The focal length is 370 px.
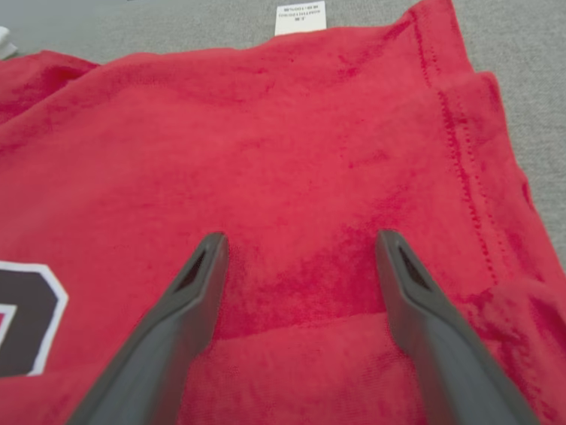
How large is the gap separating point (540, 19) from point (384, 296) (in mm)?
175

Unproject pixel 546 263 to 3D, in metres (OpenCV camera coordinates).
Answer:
(0.070, 0.013, 0.096)

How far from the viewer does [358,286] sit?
105 mm

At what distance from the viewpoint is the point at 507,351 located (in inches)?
3.37

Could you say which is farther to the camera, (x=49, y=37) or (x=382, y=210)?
(x=49, y=37)

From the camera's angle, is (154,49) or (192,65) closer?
(192,65)

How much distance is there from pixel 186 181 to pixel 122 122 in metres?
0.046

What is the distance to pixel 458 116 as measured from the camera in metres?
0.126

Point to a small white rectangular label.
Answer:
[298,18]

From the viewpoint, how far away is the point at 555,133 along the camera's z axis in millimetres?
129

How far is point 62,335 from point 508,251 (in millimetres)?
130

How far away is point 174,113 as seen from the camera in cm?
15.5

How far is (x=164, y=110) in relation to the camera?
15.6 cm

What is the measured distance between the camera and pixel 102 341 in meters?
0.107

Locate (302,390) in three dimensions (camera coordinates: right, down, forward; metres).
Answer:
(0.005, 0.043, 0.090)

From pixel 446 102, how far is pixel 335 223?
0.198 ft

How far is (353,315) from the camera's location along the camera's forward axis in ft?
0.331

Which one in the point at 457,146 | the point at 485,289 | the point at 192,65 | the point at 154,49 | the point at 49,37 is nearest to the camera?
the point at 485,289
